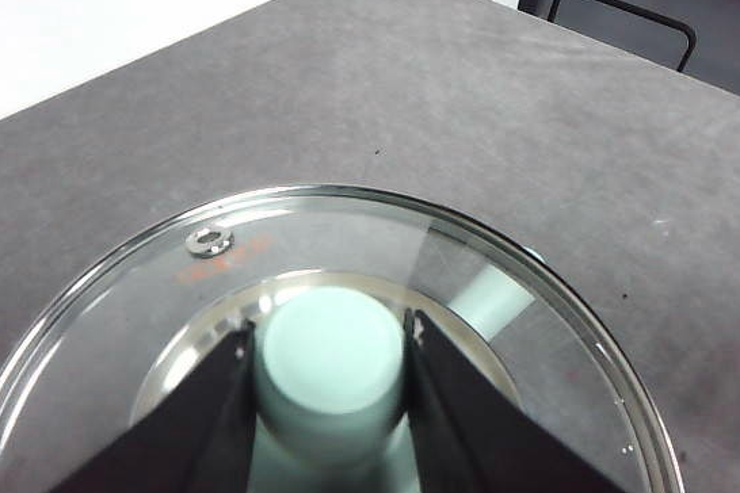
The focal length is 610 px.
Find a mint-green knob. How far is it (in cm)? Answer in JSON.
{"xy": [328, 356], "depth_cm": 10.4}
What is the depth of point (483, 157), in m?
0.581
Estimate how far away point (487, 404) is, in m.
0.086
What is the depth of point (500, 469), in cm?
7.3
